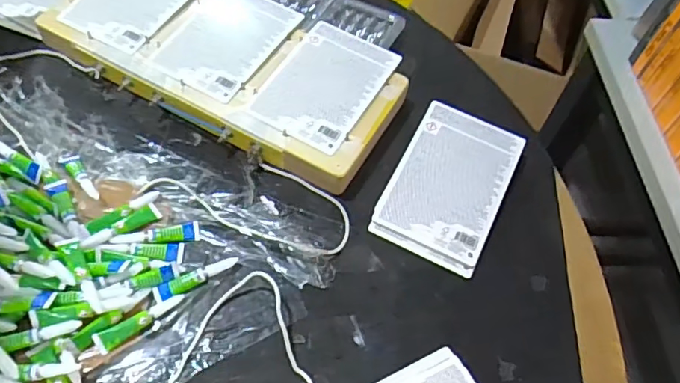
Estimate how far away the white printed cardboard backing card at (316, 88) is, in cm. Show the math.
Endpoints: (357, 36), (288, 135)
Real size: about 13.9 cm
Size in the image = sqrt((357 - 288)^2 + (135 - 36)^2) = 121 px
Focal length: about 540 px
Depth = focal length * real size / size in the image = 540 * 13.9 / 121 = 62.0 cm
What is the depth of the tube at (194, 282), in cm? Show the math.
Endpoints: (154, 297), (238, 259)
Real size: about 9.0 cm
Size in the image = sqrt((238 - 154)^2 + (297 - 259)^2) = 92 px
Depth = focal length * real size / size in the image = 540 * 9.0 / 92 = 52.8 cm
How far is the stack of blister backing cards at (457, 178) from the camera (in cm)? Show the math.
Endpoints: (477, 117), (418, 255)
Real size: about 16.4 cm
Size in the image = sqrt((477 - 418)^2 + (255 - 117)^2) = 150 px
Depth = focal length * real size / size in the image = 540 * 16.4 / 150 = 59.0 cm
